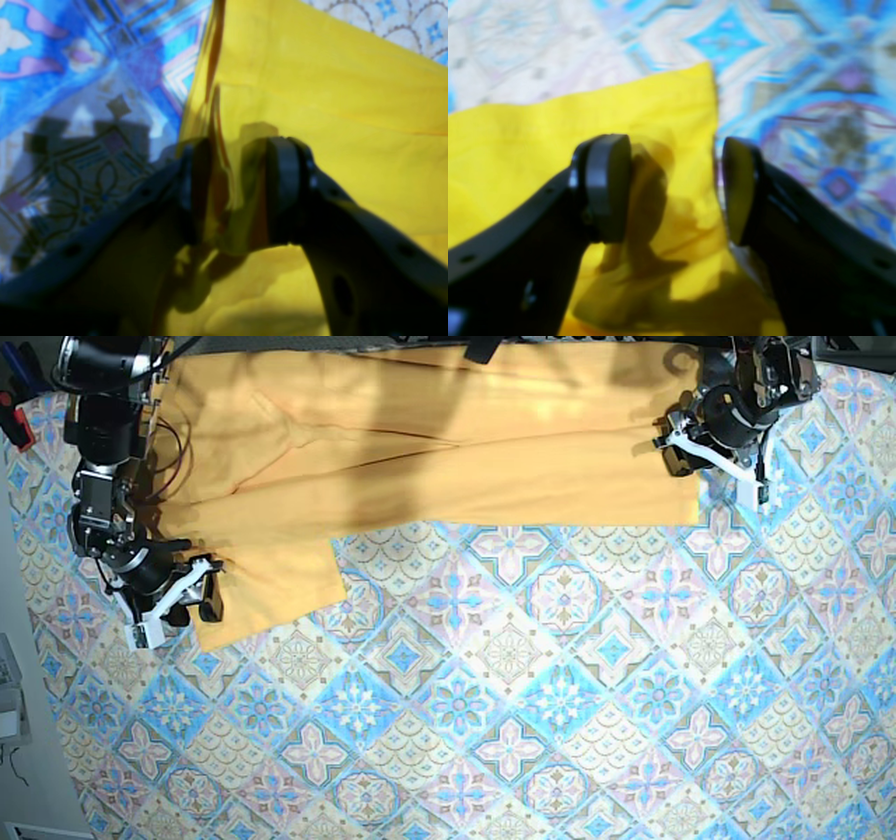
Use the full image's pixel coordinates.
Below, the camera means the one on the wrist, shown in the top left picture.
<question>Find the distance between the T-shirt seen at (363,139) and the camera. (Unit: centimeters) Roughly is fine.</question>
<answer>12</answer>
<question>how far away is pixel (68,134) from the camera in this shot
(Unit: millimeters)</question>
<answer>110</answer>
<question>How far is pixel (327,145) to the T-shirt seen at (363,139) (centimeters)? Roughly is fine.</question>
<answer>2</answer>
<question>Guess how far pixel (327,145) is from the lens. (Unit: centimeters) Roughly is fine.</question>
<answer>12</answer>
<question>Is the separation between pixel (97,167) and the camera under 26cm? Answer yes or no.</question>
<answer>yes</answer>
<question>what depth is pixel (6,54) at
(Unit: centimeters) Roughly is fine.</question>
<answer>10</answer>
